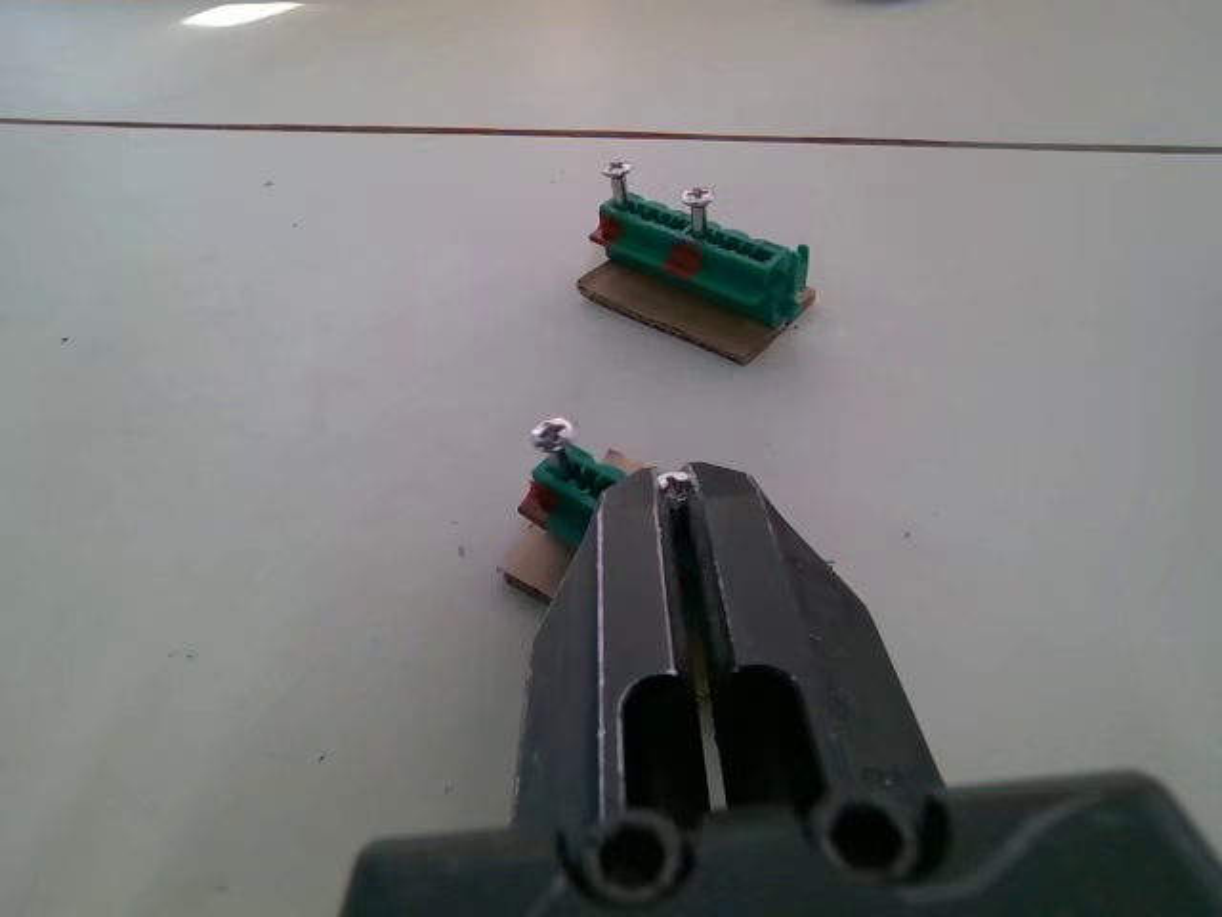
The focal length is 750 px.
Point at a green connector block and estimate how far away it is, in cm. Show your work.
Position in the image: (732, 268)
Opposite edges: (690, 289), (710, 221)
Size in pixels = sqrt((710 - 690)**2 + (289 - 221)**2) = 71 px
Real size ~ 1.5 cm
Depth = focal length * real size / size in pixels = 750 * 1.5 / 71 = 15.8 cm
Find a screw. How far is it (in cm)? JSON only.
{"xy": [617, 170], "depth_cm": 16.1}
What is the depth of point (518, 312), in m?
0.17
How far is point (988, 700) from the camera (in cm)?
10.3
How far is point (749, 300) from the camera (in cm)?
15.1
